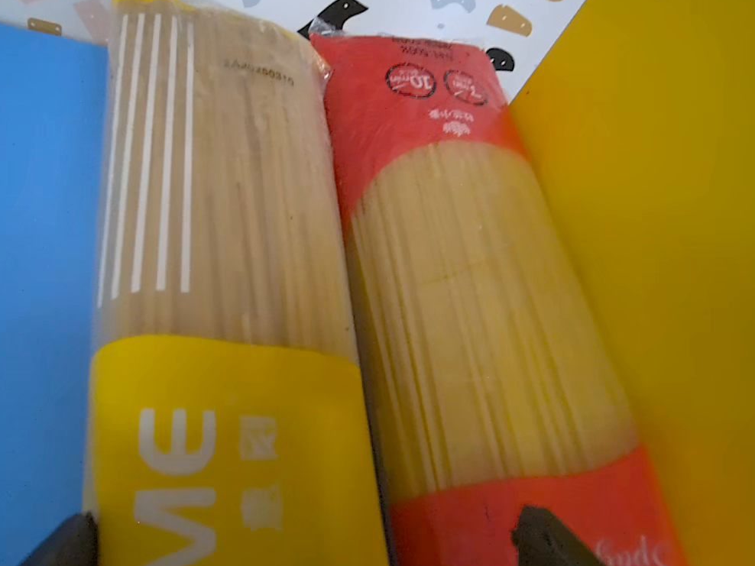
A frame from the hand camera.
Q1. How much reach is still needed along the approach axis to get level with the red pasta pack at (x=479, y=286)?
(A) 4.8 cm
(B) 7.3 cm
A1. (B) 7.3 cm

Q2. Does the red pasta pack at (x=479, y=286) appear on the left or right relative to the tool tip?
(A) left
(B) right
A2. (B) right

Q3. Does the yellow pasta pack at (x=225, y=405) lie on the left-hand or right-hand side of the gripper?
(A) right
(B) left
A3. (B) left

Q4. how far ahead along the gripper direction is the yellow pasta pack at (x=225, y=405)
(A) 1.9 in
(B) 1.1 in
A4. (B) 1.1 in

